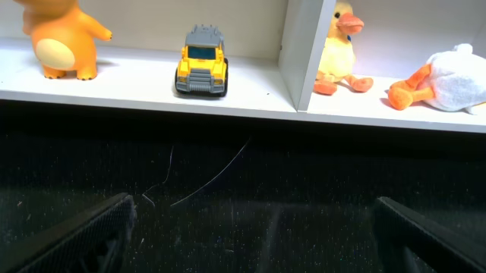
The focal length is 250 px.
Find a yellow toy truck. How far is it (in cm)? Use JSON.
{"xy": [203, 62], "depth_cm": 28.7}
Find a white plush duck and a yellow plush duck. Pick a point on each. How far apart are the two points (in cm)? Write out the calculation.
White plush duck: at (448, 79), depth ≈ 30.9 cm
Yellow plush duck: at (342, 48), depth ≈ 33.9 cm
Difference across the image ≈ 13.2 cm
Depth difference = 33.9 - 30.9 = 3.0 cm
Total distance = √(difference across the image² + depth difference²) = √(13.2² + 3.0²) = 13.5 cm
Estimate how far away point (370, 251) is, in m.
0.259
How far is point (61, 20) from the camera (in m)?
0.278
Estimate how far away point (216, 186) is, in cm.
31.6
